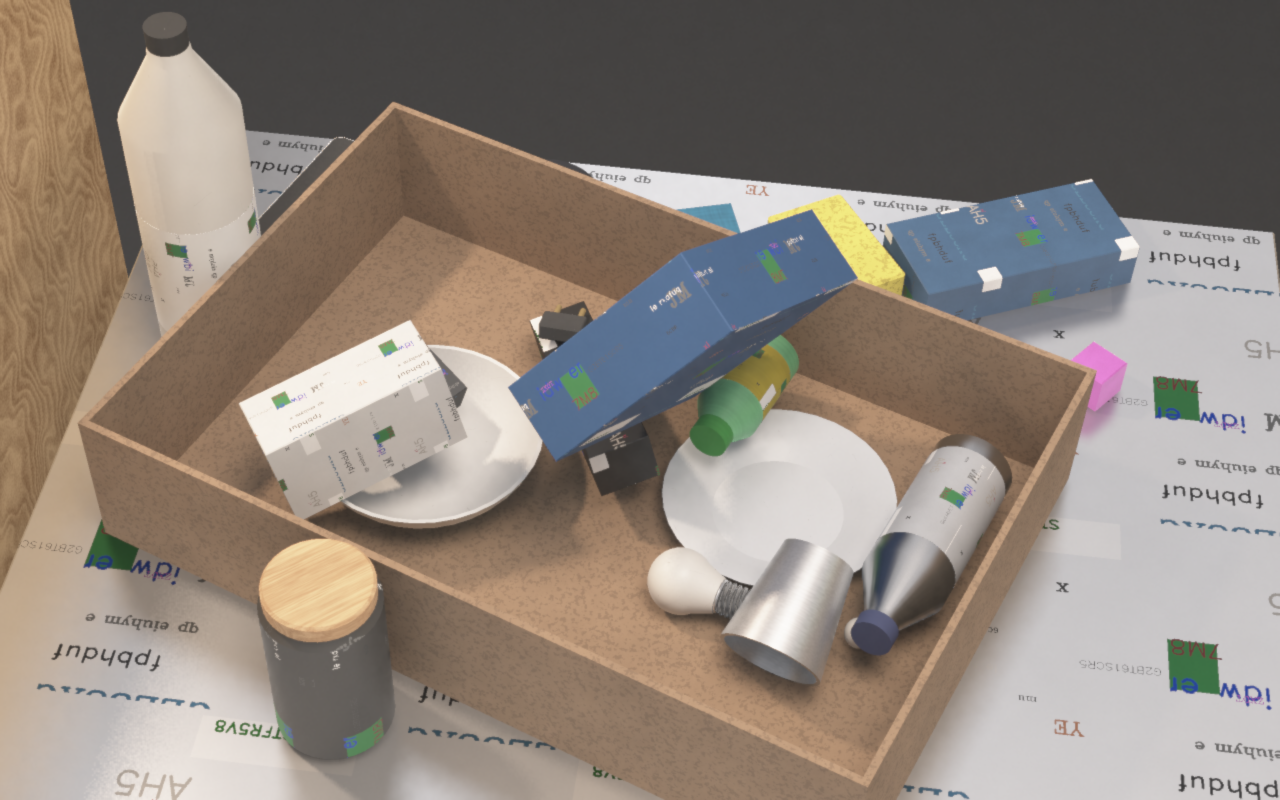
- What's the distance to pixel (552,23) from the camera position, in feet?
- 10.9 ft.
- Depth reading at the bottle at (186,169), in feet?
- 5.0 ft.
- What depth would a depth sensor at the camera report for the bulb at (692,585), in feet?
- 4.9 ft.
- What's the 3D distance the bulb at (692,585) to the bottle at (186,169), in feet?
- 1.5 ft.
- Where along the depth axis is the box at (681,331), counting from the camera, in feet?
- 4.4 ft.
